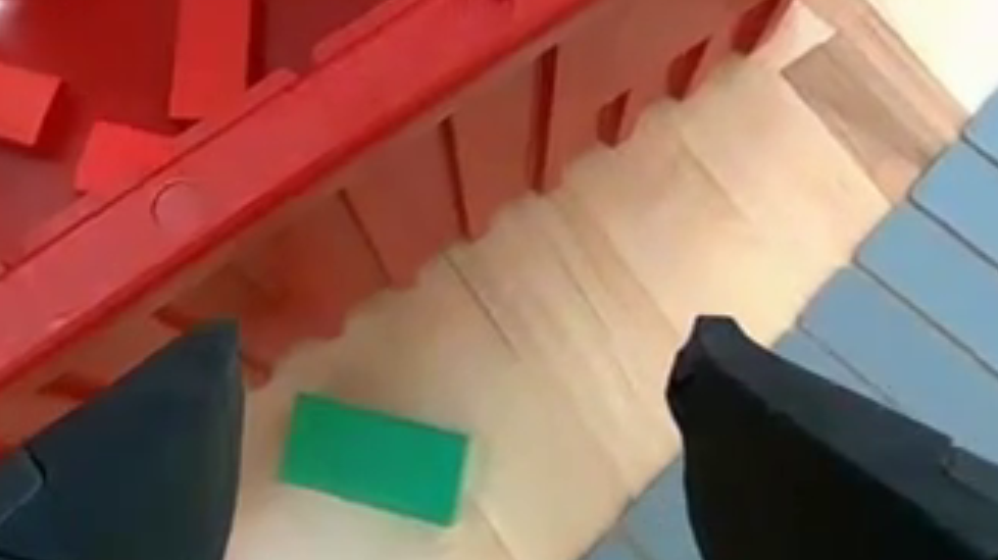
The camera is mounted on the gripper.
> Do you know how wide the green block at x=365, y=457 is?
[a] 65 mm
[b] 15 mm
[c] 31 mm
[c]
> Work out how far the green block at x=365, y=457 is from the camera's viewpoint.
[a] 347 mm
[b] 185 mm
[c] 651 mm
[a]
> Length of the green block at x=365, y=457?
[a] 119 mm
[b] 62 mm
[c] 229 mm
[b]
